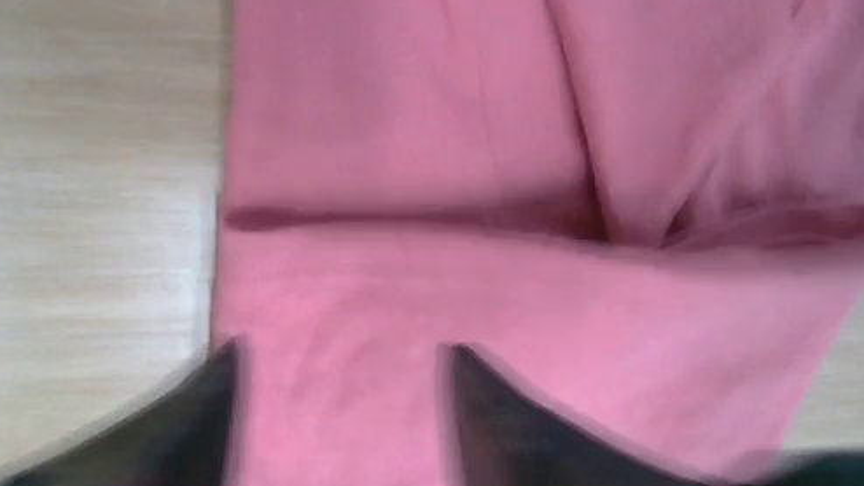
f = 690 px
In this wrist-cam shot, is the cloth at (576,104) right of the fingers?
Yep
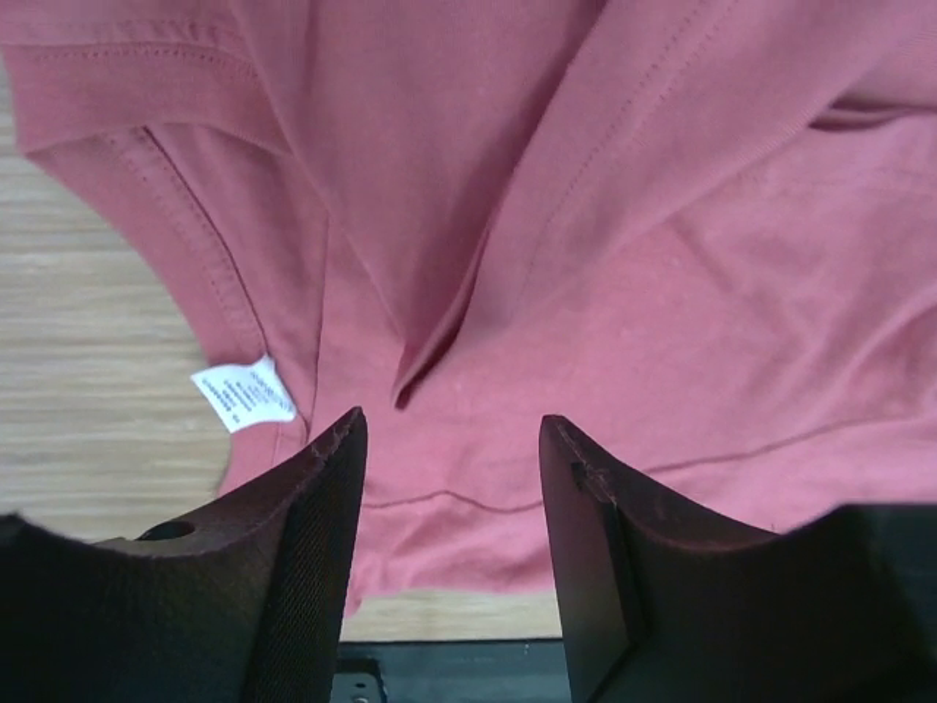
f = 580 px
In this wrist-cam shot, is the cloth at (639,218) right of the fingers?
Yep
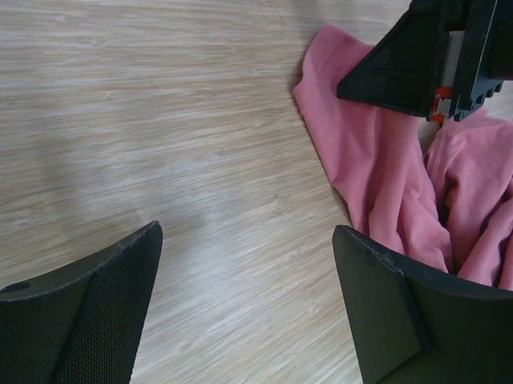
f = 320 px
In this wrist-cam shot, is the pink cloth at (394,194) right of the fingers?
Yep
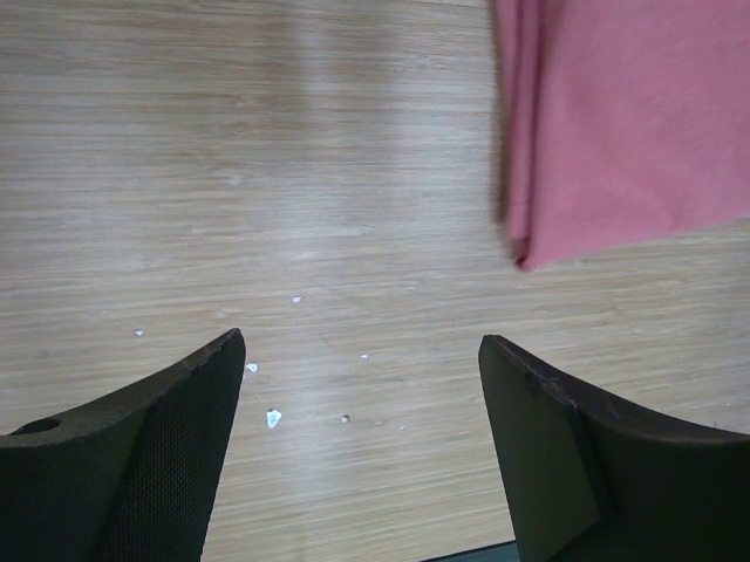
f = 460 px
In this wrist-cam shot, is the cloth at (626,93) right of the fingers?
Yep
